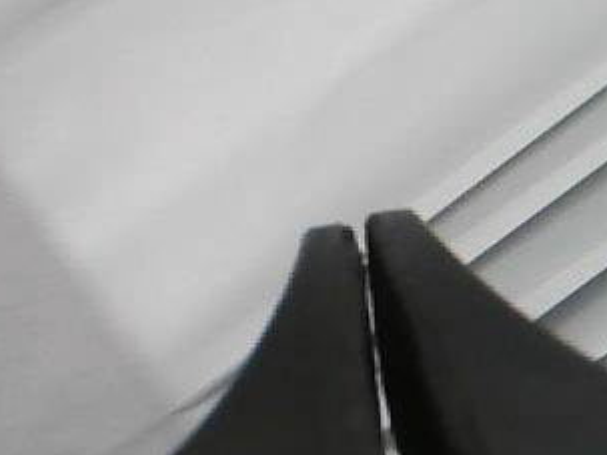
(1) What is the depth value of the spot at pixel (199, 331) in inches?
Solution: 27.3
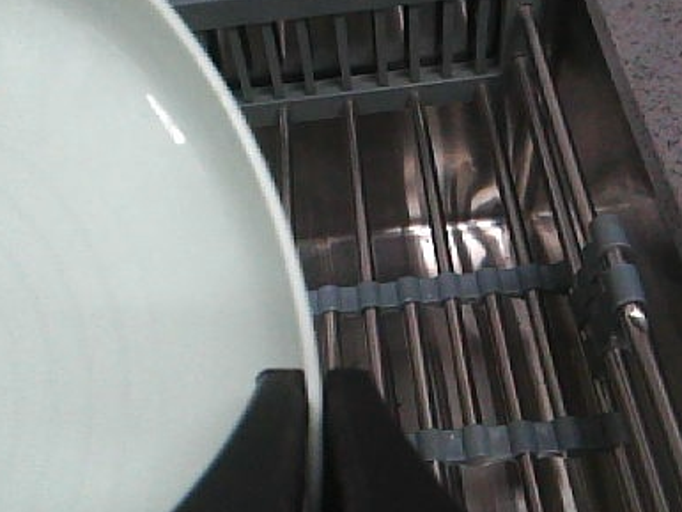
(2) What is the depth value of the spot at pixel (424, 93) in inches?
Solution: 15.8
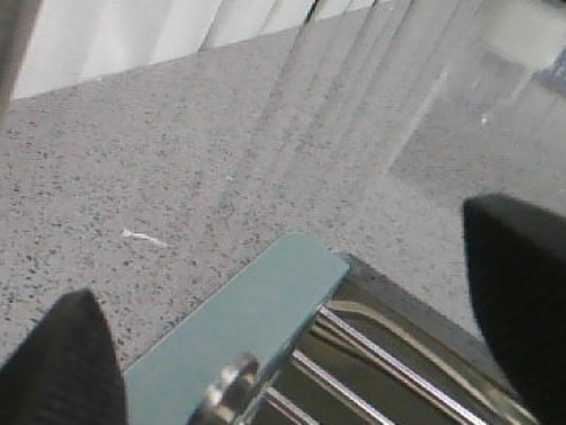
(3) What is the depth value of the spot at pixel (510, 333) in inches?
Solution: 4.5
